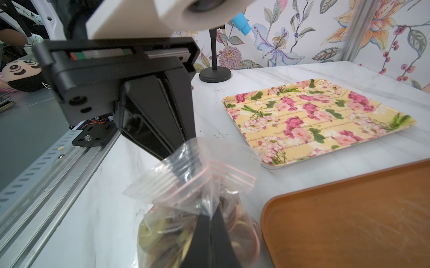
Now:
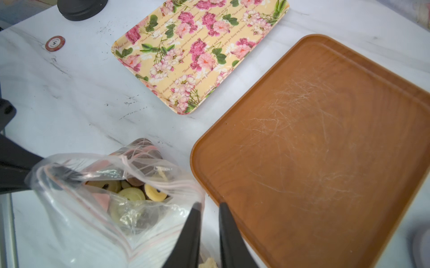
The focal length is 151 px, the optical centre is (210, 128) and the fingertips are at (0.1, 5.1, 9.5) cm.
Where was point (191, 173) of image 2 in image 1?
[259, 229]
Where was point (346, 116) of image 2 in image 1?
out of view
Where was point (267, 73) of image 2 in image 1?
[382, 172]
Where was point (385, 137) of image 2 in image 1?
out of view
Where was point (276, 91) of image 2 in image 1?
[400, 198]
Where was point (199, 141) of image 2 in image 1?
[277, 198]
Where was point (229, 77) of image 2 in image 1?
[325, 156]
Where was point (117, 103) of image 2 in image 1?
[208, 133]
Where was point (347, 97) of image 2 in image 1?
out of view
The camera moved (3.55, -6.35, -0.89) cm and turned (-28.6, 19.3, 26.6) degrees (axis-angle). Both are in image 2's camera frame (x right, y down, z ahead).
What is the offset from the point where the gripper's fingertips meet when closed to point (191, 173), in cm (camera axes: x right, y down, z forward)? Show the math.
In image 1: (259, 229)
Lens distortion: small
Corrected for the turn = (259, 229) rotated by (28.6, -19.3, -26.6) degrees = (220, 126)
Parallax in y = 126 - 173 = -47 px
Pixels from centre = 126 - 128 = -2 px
Depth = (focal length × move down - pixels from centre × move ahead) / parallax = (151 × (-6.35) - (-2) × (-0.89)) / (-47) = (-958.85 - 1.78) / (-47) = -960.63 / (-47) = 20.4 cm
Right of the camera ≈ -2.5 cm
Down from the camera ≈ 5.7 cm
Offset = (right, down, depth) - fingertips = (-2.5, 5.7, 20.4) - (0.1, 5.1, 9.5) = (-2.6, 0.6, 10.9) cm
Between the fingers? no
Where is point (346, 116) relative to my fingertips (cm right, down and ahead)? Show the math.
In image 1: out of view, so can't triangulate
Depth ≈ 21.6 cm
Right of the camera ≈ 19.7 cm
Down from the camera ≈ -1.6 cm
Offset = (right, down, depth) - fingertips = (19.7, -1.6, 21.6) - (0.1, 5.1, 9.5) = (19.6, -6.7, 12.1) cm
Between the fingers? no
